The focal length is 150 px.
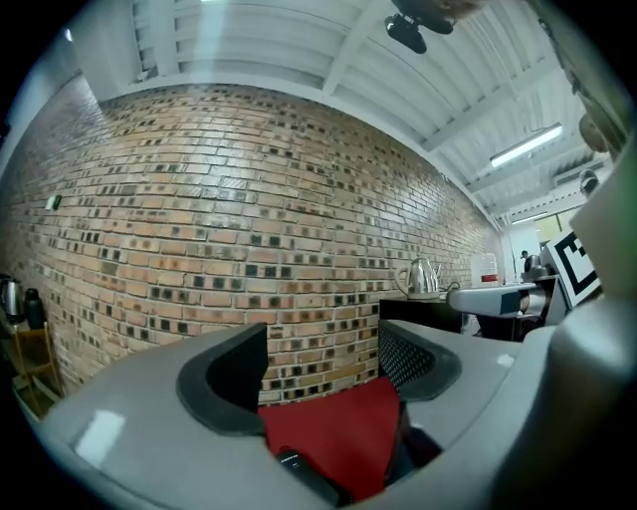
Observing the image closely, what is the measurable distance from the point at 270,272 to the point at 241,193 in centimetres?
35.9

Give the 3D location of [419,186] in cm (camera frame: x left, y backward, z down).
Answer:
(-90.7, -115.8, -61.1)

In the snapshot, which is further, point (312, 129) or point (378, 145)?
point (378, 145)

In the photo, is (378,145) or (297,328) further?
(378,145)

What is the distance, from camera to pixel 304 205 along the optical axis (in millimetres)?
675

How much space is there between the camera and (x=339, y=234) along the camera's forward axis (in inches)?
28.37

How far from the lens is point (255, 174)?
61.1 centimetres

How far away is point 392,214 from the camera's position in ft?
2.981

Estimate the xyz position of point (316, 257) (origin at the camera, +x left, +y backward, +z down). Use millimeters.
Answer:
(17, -652, 17)

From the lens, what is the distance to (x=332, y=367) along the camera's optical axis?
0.590 metres

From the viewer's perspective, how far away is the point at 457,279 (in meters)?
1.184

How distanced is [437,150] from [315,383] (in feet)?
9.300

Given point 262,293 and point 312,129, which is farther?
point 312,129

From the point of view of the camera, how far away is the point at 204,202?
0.510m

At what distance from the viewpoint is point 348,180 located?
81.4 centimetres

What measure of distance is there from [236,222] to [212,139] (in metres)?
0.494

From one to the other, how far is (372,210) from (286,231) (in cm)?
52.8

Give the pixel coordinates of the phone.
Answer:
(304, 472)
